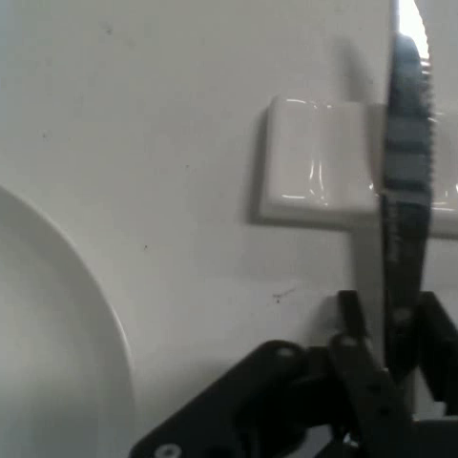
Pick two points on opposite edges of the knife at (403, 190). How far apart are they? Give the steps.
Actual span ≈ 1.6 cm
Opposite edges: (380, 190), (431, 191)
Apparent span = sqrt((431 - 380)^2 + (191 - 190)^2) = 51 px
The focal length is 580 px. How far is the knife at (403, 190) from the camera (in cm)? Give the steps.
Depth = focal length * actual span / apparent span = 580 * 1.6 / 51 = 18.2 cm
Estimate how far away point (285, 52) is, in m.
0.213
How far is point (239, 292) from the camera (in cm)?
19.7
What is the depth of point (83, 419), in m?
0.179
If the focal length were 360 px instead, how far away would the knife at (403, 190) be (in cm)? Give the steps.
Depth = focal length * actual span / apparent span = 360 * 1.6 / 51 = 11.3 cm
